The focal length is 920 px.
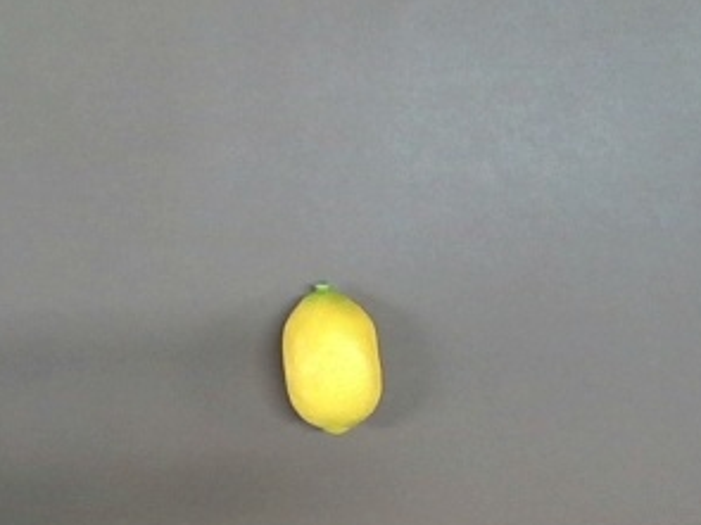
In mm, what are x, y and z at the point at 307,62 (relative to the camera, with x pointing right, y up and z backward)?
(-27, 123, -592)

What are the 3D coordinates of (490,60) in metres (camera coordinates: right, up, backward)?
(0.087, 0.124, -0.591)

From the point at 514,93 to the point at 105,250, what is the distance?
27.8cm

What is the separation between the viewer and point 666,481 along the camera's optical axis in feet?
1.982

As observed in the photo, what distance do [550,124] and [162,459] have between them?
1.092ft

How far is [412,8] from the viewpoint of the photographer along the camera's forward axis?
0.590 metres

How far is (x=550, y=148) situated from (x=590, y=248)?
69 millimetres

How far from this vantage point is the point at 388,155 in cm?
59.4

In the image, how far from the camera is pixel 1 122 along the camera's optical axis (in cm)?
59.5

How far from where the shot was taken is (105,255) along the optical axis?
59.9cm

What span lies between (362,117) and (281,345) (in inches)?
6.07

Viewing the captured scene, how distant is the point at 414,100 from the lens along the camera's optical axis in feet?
1.944

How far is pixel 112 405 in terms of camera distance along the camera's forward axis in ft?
1.984

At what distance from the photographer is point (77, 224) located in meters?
0.598

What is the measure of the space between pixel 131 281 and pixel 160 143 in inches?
3.53

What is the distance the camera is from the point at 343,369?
547 mm

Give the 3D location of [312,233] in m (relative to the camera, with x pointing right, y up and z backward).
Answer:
(-0.024, 0.017, -0.598)

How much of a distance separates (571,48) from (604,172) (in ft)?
0.260
